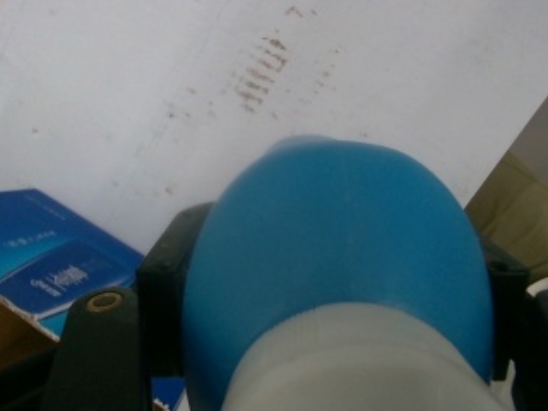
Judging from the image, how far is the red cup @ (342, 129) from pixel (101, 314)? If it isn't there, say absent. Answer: absent
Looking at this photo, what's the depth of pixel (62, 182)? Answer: about 0.389 m
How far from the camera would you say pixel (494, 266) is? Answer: about 0.080 m
